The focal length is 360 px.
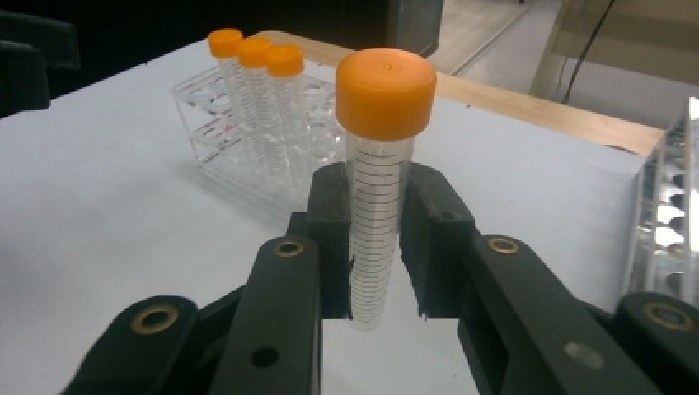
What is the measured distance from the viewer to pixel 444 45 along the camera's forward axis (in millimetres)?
2237

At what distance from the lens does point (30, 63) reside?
0.131 meters

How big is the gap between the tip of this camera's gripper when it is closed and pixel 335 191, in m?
0.032

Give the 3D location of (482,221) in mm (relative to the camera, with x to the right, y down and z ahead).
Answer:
(99, 18, 268)

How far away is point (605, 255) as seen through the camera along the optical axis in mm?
243

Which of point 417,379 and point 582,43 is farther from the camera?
point 582,43

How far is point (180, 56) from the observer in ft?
1.614

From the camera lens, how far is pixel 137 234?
26.3cm

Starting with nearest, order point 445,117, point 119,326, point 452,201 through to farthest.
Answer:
point 119,326 → point 452,201 → point 445,117

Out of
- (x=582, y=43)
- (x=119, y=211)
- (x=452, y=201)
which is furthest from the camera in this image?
(x=582, y=43)

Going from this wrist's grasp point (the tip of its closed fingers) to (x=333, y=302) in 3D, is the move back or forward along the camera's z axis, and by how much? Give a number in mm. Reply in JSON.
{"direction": "back", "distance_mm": 33}

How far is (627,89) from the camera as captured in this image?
5.949 feet

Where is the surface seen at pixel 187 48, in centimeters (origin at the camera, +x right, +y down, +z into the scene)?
(-23.4, -21.5, 51.4)

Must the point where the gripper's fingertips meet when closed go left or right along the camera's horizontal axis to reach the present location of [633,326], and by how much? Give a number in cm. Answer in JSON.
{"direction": "right", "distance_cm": 3.6}

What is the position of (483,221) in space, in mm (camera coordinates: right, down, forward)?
(101, 18, 268)

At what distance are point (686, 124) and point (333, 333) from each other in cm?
26.6

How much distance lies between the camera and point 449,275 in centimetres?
7.8

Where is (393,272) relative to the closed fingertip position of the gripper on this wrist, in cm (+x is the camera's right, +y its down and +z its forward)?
(2.0, 4.3, 12.6)

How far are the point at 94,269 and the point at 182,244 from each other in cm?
5.7

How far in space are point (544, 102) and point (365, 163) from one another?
17.16 inches

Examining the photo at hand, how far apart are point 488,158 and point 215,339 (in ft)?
0.994

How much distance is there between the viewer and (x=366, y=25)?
1.383 metres

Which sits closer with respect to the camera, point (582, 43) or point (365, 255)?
point (365, 255)

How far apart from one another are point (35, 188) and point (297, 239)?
0.339m

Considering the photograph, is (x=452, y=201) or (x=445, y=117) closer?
(x=452, y=201)

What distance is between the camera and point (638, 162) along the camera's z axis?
0.315m

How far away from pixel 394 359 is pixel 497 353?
0.460 ft
